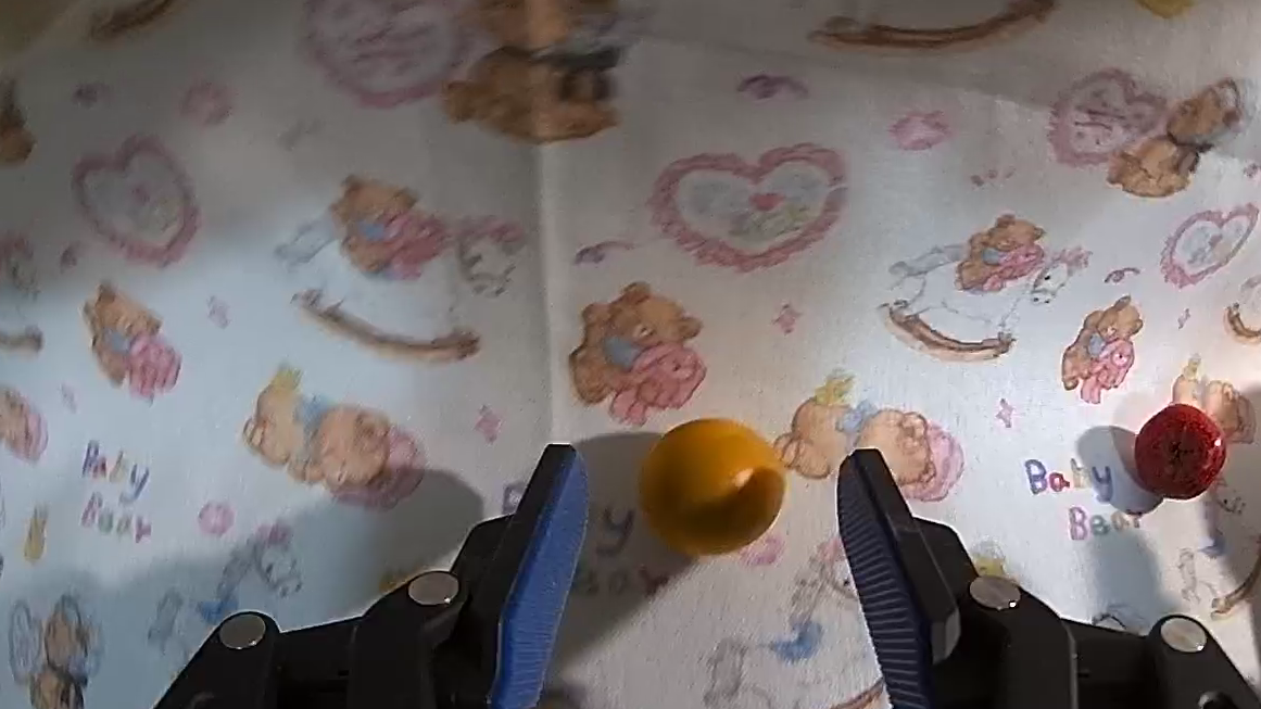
If crop_x is updated from the small red fruit at (x=1180, y=448)'s center x to the small orange fruit at (x=714, y=485)'s center x, does the crop move toward the right or left?
Left.
Reading the image from left to right, which do you come to first, the small orange fruit at (x=714, y=485) or the small red fruit at (x=1180, y=448)?
The small orange fruit.
